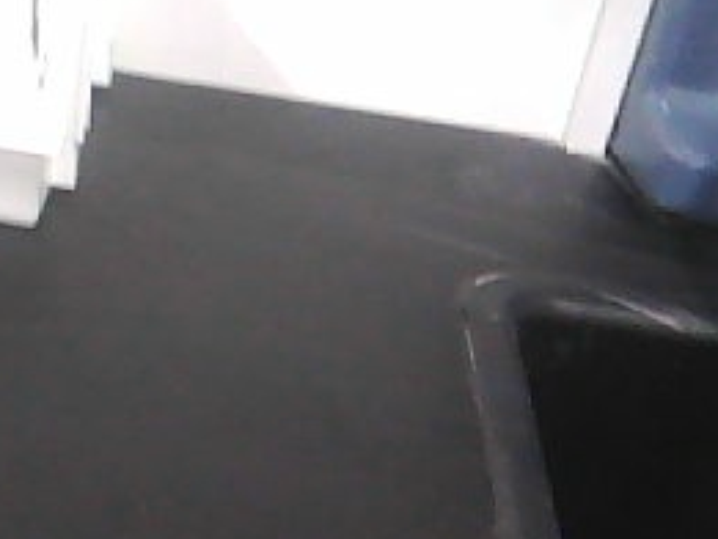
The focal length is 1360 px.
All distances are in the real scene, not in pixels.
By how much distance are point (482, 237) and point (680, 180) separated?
118mm

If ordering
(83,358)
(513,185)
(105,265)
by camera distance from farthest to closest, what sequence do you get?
1. (513,185)
2. (105,265)
3. (83,358)

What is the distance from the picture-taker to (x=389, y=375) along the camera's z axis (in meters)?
0.626

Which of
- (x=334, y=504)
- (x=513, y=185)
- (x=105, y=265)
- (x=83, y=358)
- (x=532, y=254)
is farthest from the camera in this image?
(x=513, y=185)

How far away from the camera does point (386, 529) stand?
0.534 metres

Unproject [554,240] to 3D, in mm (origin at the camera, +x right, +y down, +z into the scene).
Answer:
(109, -15, 769)

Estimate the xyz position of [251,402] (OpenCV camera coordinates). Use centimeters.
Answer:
(-4.7, 5.9, 58.8)

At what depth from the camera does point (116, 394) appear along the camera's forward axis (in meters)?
0.572

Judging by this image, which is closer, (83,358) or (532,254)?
(83,358)

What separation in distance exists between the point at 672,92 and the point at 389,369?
0.310 metres

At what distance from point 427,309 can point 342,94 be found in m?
0.235

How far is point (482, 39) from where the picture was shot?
857 mm

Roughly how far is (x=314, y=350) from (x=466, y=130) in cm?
28.8

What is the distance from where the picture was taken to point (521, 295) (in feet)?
2.326

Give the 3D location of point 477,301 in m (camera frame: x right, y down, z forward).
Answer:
(0.060, 0.017, 0.695)

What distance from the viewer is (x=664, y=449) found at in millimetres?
740

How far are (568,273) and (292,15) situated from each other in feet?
0.807

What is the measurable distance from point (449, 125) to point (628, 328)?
22.7cm

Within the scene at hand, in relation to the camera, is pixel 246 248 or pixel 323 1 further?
pixel 323 1

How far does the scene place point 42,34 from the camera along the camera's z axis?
0.707 metres

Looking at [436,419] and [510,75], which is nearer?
[436,419]

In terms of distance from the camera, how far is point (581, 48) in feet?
2.822

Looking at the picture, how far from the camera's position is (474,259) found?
73.5cm
